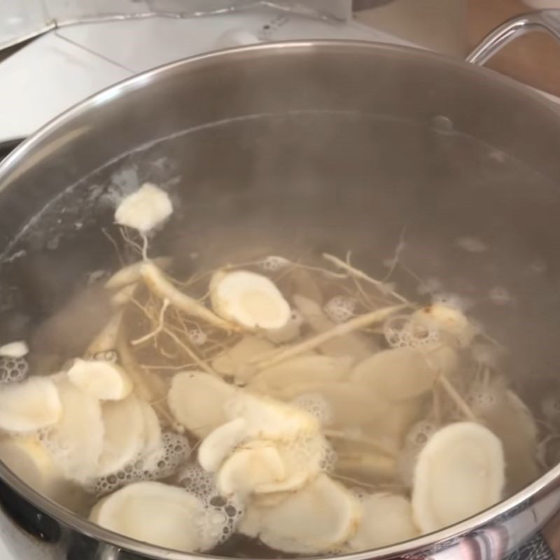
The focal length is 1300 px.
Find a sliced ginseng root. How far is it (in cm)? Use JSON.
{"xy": [161, 516], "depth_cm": 48.7}
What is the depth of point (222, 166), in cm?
63.0
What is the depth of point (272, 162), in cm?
63.3
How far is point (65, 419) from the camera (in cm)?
52.5
